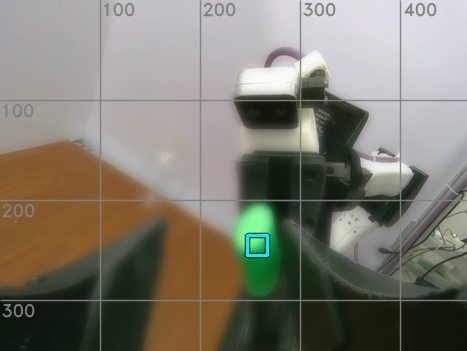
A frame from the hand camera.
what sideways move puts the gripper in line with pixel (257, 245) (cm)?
I'd say 1.6 cm right.
